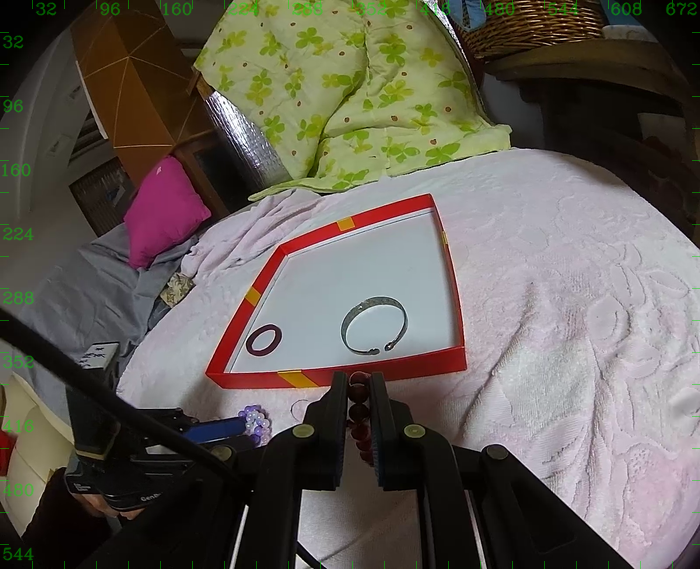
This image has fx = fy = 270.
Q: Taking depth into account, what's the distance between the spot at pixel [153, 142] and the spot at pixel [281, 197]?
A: Approximately 743 millimeters.
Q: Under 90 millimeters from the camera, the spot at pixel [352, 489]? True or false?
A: False.
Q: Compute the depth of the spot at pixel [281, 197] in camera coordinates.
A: Approximately 644 millimeters.
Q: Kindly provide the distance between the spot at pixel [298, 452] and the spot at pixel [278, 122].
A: Approximately 1041 millimeters.
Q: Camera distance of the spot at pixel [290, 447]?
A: Approximately 71 millimeters.
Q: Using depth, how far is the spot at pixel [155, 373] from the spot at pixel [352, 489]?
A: Approximately 460 millimeters.
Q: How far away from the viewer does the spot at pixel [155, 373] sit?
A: Approximately 405 millimeters.
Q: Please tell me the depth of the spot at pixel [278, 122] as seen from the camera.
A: Approximately 778 millimeters.
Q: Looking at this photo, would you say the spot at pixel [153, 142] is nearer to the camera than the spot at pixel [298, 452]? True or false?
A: False.
